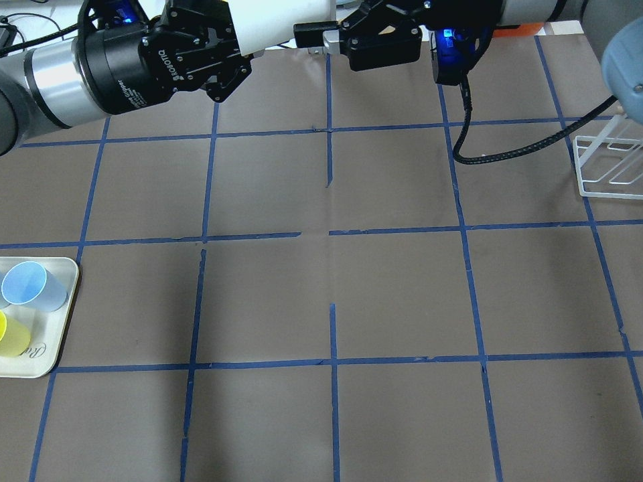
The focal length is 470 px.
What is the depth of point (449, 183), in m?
0.91
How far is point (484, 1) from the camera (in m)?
0.37
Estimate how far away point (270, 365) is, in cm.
78.8
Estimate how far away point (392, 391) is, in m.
0.76
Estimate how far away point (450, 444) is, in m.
0.72
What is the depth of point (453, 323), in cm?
80.0
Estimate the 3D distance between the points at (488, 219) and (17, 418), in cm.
88.7
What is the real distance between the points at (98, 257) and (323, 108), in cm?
54.4
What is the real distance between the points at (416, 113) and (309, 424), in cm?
64.8
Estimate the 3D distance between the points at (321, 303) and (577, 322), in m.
0.43
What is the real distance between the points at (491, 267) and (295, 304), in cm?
35.6
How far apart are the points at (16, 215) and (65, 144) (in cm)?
17.7
